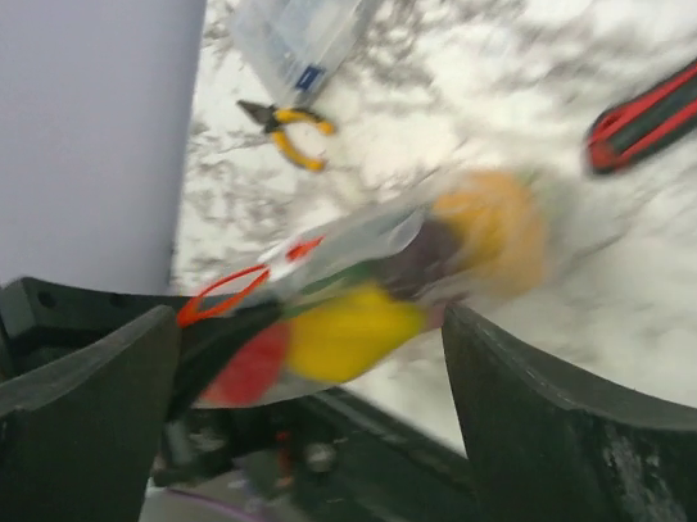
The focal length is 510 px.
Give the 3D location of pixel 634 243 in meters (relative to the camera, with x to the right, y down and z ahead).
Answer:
(0.188, -0.012, 0.335)

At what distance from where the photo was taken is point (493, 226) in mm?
285

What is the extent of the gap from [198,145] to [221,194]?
0.083 metres

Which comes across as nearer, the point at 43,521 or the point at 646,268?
the point at 43,521

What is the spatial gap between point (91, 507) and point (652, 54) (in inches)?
14.97

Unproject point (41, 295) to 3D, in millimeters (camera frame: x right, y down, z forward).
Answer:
(-109, 12, 174)

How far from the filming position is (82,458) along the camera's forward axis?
0.290 feet

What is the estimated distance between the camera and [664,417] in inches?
2.52

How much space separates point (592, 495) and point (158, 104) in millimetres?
719

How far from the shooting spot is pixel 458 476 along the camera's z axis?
0.424 metres

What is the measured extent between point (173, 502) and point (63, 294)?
63.5cm

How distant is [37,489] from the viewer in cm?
7.5

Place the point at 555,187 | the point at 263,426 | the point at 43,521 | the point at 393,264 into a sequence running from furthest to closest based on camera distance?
the point at 263,426, the point at 555,187, the point at 393,264, the point at 43,521

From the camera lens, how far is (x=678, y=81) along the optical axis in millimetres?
302

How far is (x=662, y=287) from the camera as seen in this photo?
32.6 cm

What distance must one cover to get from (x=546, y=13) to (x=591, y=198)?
139mm

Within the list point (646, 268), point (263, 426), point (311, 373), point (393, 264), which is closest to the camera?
point (393, 264)

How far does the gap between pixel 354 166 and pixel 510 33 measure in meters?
0.175

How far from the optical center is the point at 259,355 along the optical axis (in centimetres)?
28.8

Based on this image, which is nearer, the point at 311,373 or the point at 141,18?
the point at 311,373

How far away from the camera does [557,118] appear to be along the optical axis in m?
0.363

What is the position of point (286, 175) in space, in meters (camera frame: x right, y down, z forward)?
(-0.067, -0.094, 0.544)

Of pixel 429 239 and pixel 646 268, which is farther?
pixel 646 268
